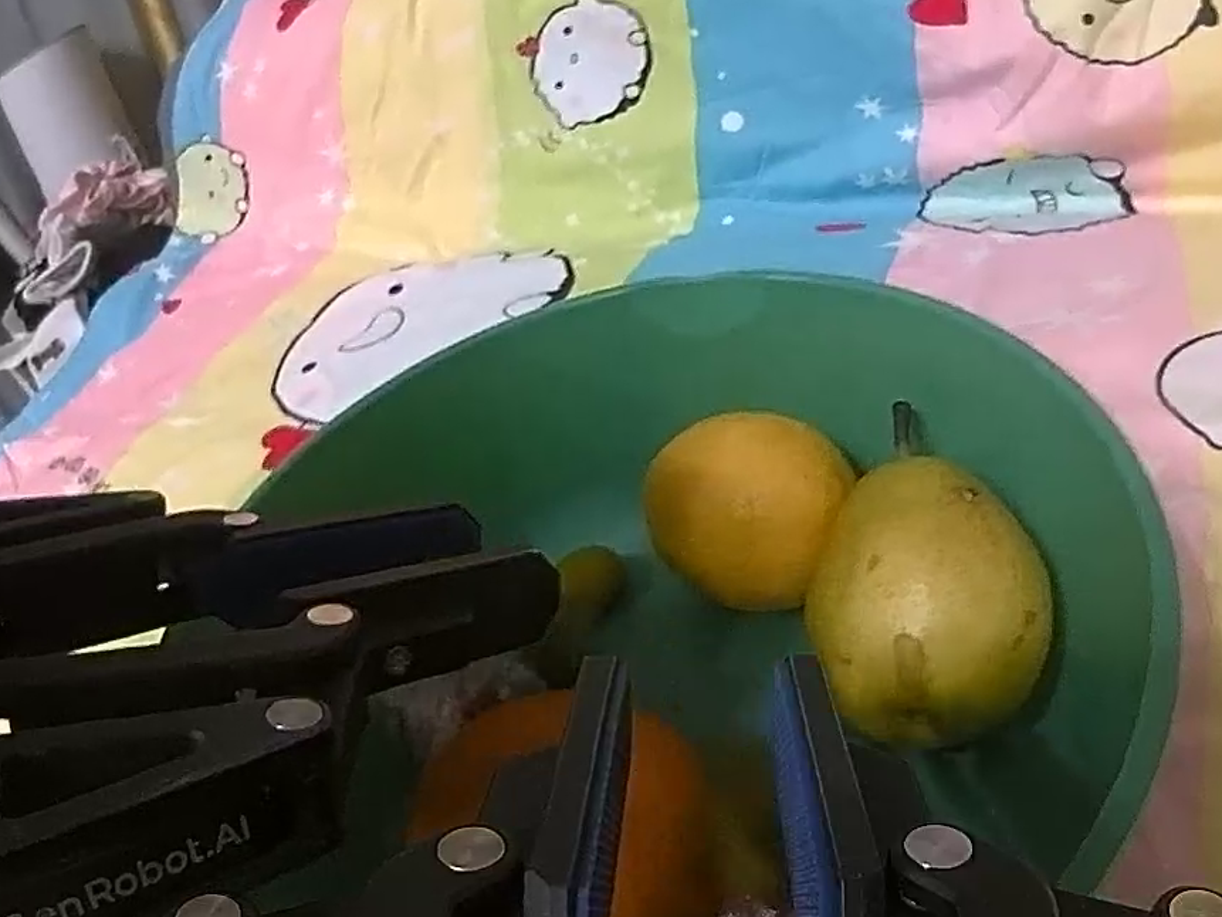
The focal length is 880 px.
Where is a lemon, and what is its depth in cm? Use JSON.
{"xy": [741, 501], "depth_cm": 21.5}
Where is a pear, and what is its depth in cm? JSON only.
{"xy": [930, 598], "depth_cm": 16.8}
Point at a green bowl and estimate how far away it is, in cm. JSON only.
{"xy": [544, 418], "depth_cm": 24.8}
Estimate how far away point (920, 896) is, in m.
0.073
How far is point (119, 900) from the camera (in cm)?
6.5
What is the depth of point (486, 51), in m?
0.462
